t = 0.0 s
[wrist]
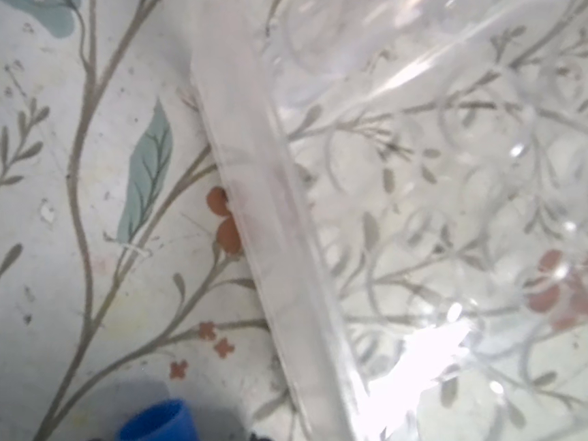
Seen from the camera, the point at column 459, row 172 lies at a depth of 11.5 cm.
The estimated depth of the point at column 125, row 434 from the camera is 9.3 cm.
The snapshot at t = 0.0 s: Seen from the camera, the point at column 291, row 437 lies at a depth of 10.5 cm.
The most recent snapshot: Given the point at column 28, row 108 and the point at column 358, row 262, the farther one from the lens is the point at column 358, row 262.
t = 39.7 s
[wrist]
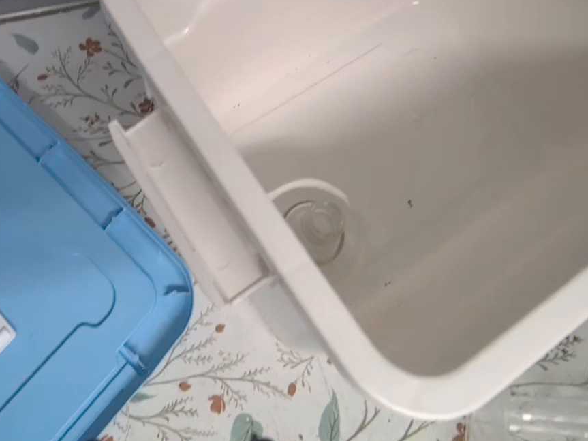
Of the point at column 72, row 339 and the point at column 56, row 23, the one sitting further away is the point at column 56, row 23.
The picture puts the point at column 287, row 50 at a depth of 35.9 cm.
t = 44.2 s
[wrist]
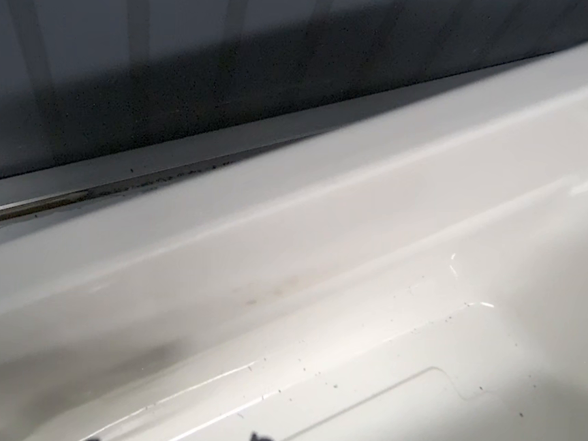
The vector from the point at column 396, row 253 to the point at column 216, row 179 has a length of 12.8 cm.
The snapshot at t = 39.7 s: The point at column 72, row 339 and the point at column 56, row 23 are 26.0 cm apart.
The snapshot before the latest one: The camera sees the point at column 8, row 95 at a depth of 32.6 cm.
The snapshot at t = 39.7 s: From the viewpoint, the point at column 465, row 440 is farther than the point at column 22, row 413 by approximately 8.0 cm.
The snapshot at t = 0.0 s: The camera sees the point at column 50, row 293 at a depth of 8.9 cm.
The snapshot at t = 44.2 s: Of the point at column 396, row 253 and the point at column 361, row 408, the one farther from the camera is the point at column 361, row 408.
